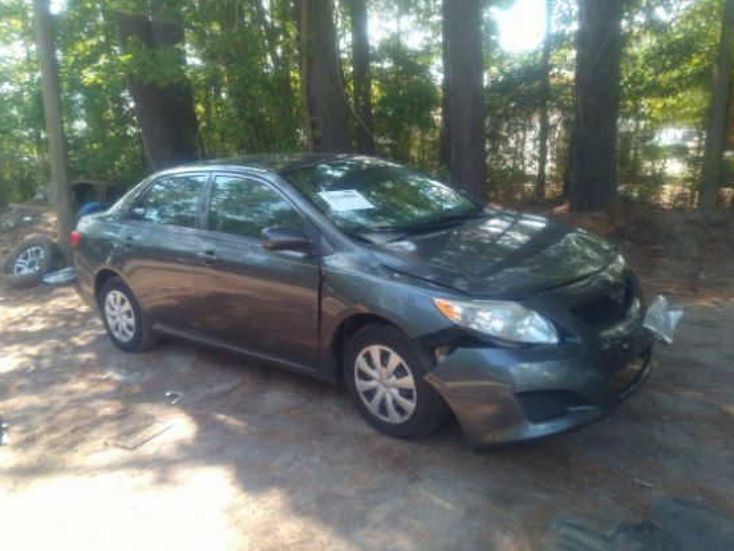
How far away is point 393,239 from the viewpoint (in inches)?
154

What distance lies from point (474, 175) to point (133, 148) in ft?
24.9

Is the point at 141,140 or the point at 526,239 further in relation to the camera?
the point at 141,140

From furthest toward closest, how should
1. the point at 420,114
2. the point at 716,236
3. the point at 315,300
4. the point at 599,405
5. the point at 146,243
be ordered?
the point at 420,114, the point at 716,236, the point at 146,243, the point at 315,300, the point at 599,405

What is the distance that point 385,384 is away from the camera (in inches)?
145

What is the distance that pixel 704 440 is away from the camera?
11.9 feet

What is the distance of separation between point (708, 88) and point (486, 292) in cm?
795

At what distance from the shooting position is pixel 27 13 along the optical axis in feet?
44.8

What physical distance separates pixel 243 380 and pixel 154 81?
7.11m

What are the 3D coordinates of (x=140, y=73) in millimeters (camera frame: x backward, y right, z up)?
(-9108, -3342, 2968)

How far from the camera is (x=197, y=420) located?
4354 mm

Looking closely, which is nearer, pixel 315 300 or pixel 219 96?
pixel 315 300

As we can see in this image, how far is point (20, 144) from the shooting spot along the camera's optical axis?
622 inches

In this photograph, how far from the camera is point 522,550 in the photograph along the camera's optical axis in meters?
2.80

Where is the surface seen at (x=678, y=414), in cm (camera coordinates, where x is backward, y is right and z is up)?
(-390, 192, -86)

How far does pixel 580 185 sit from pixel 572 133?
0.86 m

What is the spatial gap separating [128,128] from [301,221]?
10164 mm

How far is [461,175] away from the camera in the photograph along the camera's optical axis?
8.71m

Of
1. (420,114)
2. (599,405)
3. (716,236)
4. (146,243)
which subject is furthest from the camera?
(420,114)

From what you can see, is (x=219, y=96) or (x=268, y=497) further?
(x=219, y=96)

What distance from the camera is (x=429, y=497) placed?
10.6 feet

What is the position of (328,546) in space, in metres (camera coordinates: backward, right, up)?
(-2.91, -0.18, -1.28)

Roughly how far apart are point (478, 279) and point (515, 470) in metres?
1.07
